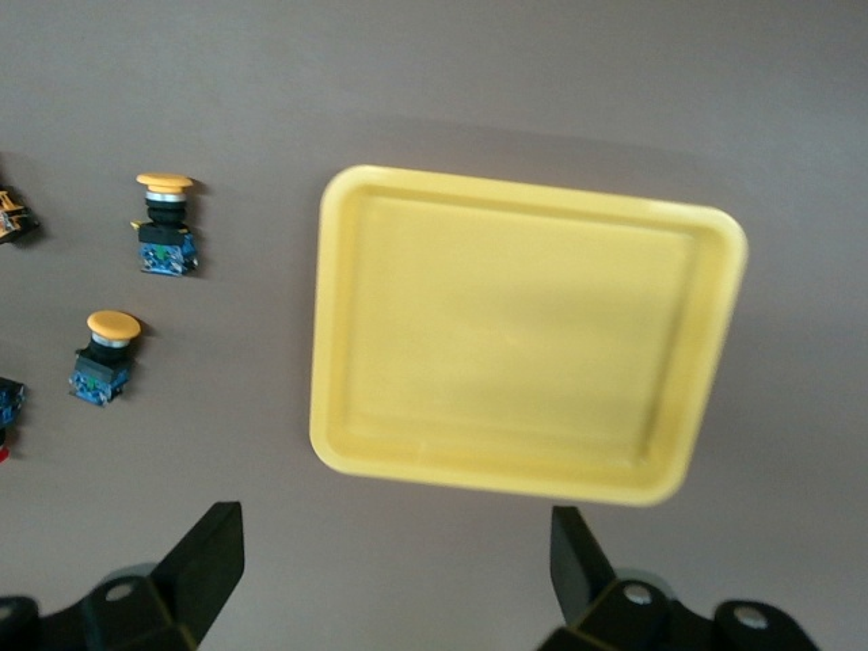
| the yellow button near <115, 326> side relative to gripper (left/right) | Left. |
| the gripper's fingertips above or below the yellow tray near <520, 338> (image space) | Below. |
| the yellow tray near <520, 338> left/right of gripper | Right. |
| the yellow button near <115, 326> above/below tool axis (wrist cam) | 3 centimetres up. |
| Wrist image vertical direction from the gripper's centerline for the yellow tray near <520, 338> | Up. |
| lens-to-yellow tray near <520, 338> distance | 46 centimetres. |
